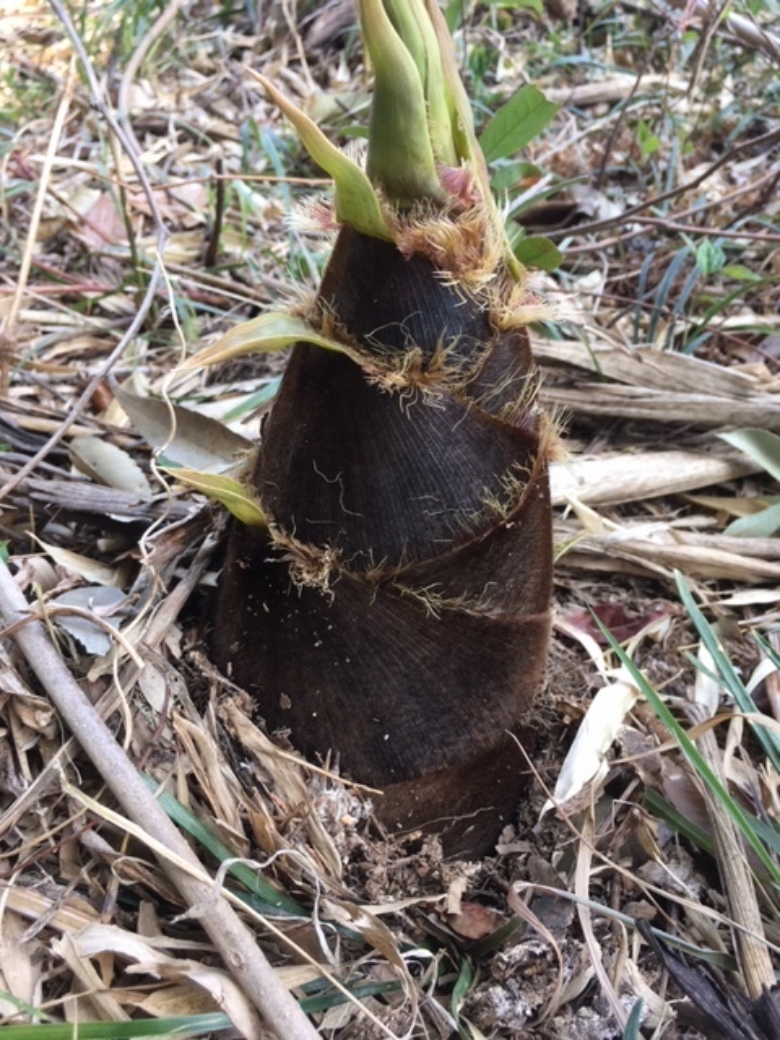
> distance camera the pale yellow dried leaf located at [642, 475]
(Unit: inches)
The camera is 25.5 in from the pale yellow dried leaf located at [642, 475].
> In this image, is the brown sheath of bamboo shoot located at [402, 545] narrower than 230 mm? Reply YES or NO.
YES.
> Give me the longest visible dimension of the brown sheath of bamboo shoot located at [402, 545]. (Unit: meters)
Best guess, 0.179 m.
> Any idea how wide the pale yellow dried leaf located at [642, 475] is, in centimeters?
2.2 cm, roughly.
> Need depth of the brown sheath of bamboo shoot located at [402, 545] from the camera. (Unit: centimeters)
42.7 cm, roughly.
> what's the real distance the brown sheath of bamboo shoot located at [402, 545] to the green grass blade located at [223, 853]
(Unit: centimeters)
approx 11.0 cm
